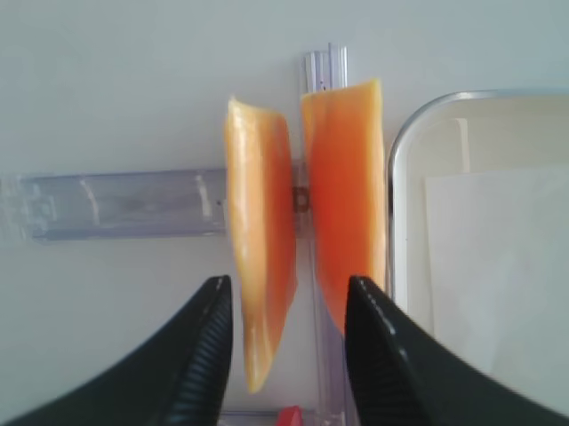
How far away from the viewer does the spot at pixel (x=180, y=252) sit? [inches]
The spot at pixel (x=180, y=252) sits about 9.2 inches away.
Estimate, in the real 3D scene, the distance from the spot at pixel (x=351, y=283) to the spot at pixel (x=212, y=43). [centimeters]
14.5 centimeters or so.
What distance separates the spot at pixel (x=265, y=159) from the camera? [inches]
5.4 inches, roughly.
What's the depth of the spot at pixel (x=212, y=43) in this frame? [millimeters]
Somewhere near 208 millimeters.
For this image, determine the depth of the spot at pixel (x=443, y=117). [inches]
Looks like 7.9 inches.
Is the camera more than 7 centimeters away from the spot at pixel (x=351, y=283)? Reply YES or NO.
YES
